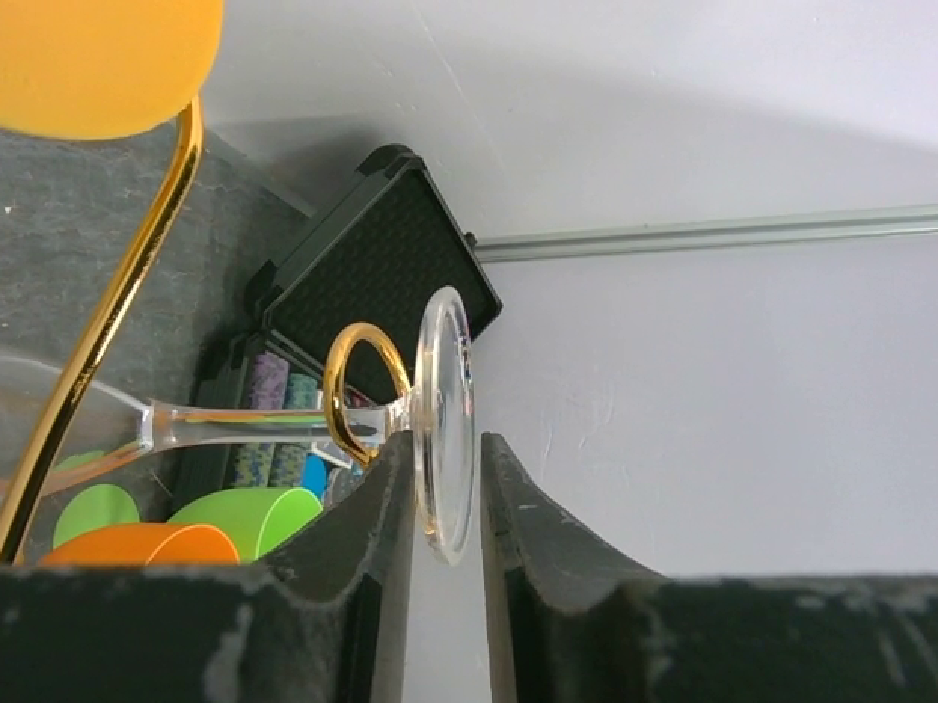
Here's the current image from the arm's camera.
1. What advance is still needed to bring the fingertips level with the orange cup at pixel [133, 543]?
It's 0.054 m.
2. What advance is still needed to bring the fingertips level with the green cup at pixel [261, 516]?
It's 0.099 m.
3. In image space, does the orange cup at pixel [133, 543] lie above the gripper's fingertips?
No.
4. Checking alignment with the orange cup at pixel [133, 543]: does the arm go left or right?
Hmm, left.
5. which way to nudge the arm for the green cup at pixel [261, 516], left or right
Hmm, left.
